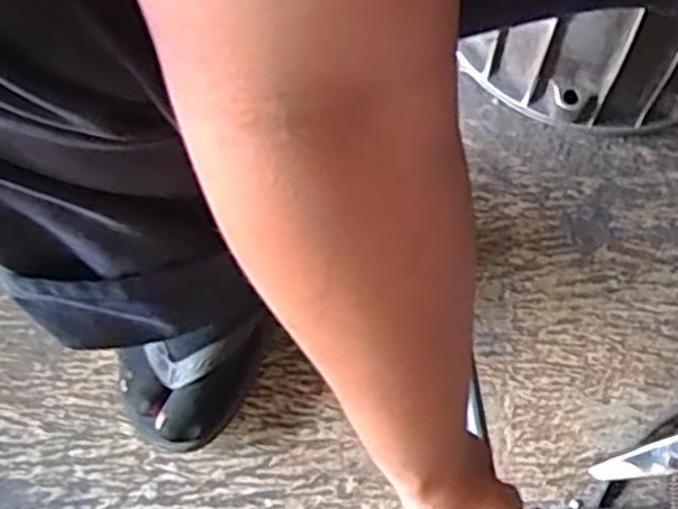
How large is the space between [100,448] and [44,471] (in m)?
0.045

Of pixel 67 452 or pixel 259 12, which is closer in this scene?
pixel 259 12

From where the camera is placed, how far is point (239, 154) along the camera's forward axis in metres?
0.256

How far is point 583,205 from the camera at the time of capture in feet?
2.098

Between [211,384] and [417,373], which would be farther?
[211,384]

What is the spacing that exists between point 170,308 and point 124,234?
77mm

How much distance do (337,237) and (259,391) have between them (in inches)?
15.16

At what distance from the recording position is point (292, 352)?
0.647 meters

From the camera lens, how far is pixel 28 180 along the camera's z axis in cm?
34.2

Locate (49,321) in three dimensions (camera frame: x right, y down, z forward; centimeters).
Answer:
(-16.4, 3.9, 47.9)

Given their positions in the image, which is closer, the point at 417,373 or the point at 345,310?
the point at 345,310

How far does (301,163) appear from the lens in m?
0.257

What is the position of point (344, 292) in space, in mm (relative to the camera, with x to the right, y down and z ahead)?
(2, 14, 290)

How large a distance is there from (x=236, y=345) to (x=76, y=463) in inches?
6.59

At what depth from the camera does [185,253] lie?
0.432 meters

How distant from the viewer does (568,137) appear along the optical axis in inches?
25.44

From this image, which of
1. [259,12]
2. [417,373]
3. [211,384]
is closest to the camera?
[259,12]

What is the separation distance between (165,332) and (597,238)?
0.351m

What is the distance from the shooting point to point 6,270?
421 mm

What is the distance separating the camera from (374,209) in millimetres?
273

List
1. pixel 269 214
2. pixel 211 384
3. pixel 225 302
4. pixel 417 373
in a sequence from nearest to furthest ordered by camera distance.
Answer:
pixel 269 214, pixel 417 373, pixel 225 302, pixel 211 384

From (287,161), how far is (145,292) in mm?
216

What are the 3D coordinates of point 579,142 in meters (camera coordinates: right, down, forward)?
(0.198, -0.093, 0.644)
